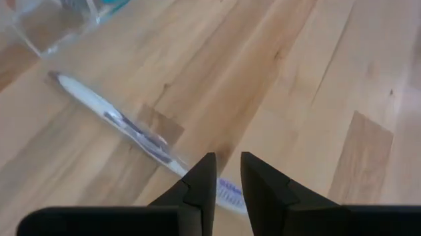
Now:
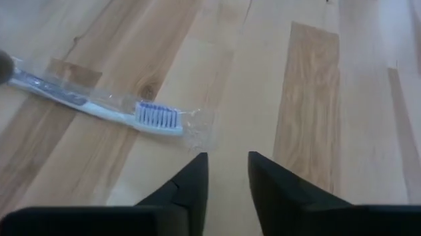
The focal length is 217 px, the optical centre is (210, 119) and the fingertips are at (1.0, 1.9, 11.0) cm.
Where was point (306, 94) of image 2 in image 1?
[351, 190]
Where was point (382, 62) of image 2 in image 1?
out of view
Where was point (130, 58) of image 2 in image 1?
[210, 118]
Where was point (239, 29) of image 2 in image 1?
[307, 110]
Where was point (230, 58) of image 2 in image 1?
[294, 138]
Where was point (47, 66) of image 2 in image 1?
[139, 110]
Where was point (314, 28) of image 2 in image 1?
[372, 122]
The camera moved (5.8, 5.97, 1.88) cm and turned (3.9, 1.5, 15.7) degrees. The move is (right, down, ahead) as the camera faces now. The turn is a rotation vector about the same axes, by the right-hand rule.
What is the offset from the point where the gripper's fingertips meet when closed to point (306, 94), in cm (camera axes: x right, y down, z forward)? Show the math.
Same point in image 1: (351, 190)
Lens distortion: small
Corrected for the turn = (351, 190) rotated by (-3.9, -1.5, -15.7) degrees = (361, 165)
Parallax in y = 165 - 94 = 71 px
Pixels from centre = 165 - 119 = 46 px
Depth = (focal length * move down - pixels from centre * move ahead) / parallax = (217 * 5.97 - 46 * 1.88) / 71 = (1295.49 - 86.48) / 71 = 1209.01 / 71 = 17.0 cm
Right of the camera = (x - centre x) * depth / focal length = (306 - 210) * 17.0 / 217 = 7.5 cm
Down from the camera = (y - centre y) * depth / focal length = (94 - 119) * 17.0 / 217 = -2.0 cm
From the fingertips = (right, down, depth) - fingertips = (7.5, -2.0, 17.0) - (1.0, 1.9, 11.0) = (6.5, -3.9, 6.0) cm
Is that point where the fingertips would close? no
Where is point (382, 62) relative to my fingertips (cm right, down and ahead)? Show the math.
Same point in image 1: out of view, so can't triangulate
Depth ~ 19.1 cm
Right of the camera ~ 15.4 cm
Down from the camera ~ -5.0 cm
From the fingertips = (right, down, depth) - fingertips = (15.4, -5.0, 19.1) - (1.0, 1.9, 11.0) = (14.4, -6.9, 8.1) cm
Is that point where the fingertips would close? no
